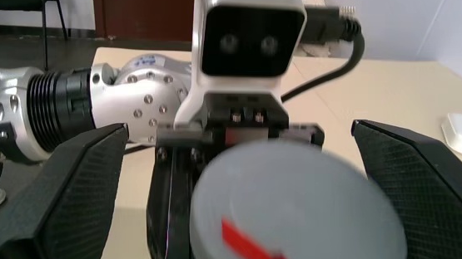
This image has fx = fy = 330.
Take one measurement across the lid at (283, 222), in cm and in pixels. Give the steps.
True size ≈ 4.8 cm
Edge pixels: (190, 222), (400, 222)
Apparent size = 400 - 190 = 210 px
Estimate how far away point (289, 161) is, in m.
0.087
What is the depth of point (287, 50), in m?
0.141
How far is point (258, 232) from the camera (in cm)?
6.8
